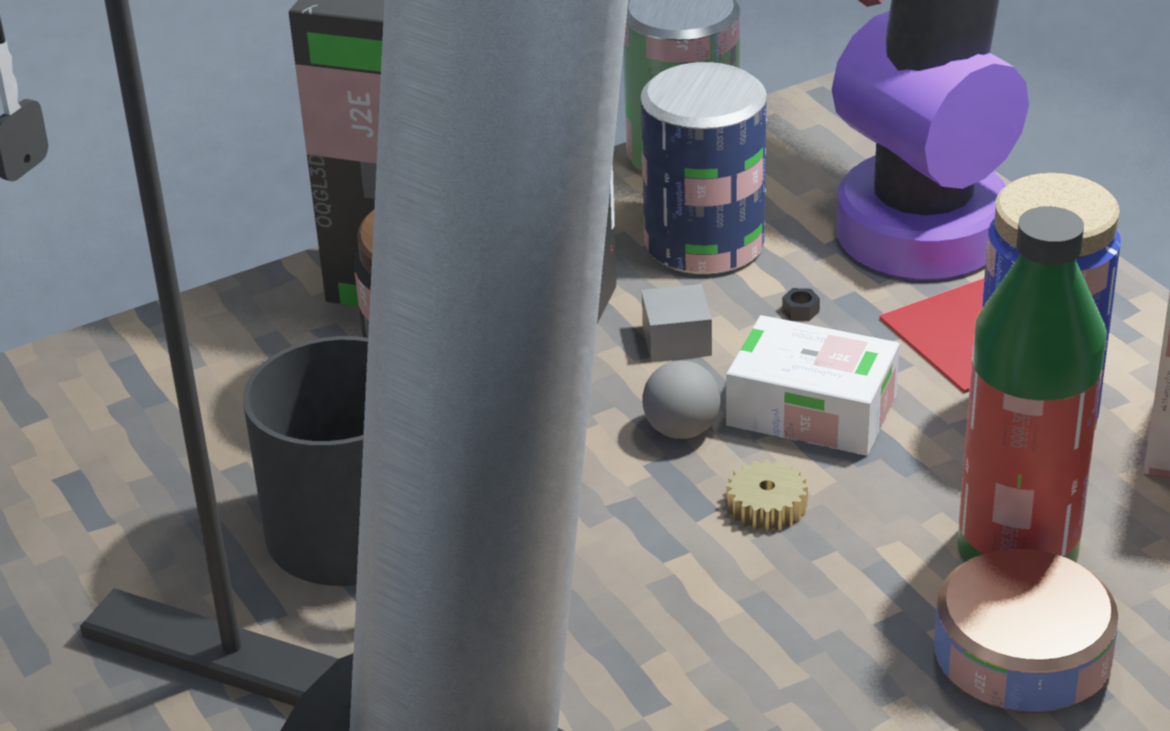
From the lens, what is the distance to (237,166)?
3.258 m

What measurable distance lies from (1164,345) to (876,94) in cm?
25.5

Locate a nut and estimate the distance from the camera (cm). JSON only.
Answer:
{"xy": [801, 304], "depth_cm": 131.2}

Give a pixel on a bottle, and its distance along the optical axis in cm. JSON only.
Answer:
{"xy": [1033, 397], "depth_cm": 105.5}

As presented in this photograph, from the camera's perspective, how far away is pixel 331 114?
4.155 ft

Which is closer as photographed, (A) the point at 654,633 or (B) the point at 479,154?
(B) the point at 479,154

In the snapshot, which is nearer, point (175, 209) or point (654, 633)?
point (654, 633)

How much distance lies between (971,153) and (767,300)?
147mm

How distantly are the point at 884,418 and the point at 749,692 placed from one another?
224 millimetres

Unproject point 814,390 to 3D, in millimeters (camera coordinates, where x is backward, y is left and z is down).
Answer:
(-1201, -123, 13)

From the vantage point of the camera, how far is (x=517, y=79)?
2.226ft

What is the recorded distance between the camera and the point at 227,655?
3.572 feet

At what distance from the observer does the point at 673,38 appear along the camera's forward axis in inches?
54.32

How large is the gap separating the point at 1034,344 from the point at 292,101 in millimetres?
2482

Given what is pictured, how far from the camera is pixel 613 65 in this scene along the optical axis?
701mm

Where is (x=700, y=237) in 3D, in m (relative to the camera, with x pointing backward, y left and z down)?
(-1.337, -0.069, -0.077)

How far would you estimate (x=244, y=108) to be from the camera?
3395 mm

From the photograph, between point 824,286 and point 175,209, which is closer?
point 824,286

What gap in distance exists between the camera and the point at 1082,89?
3.348m
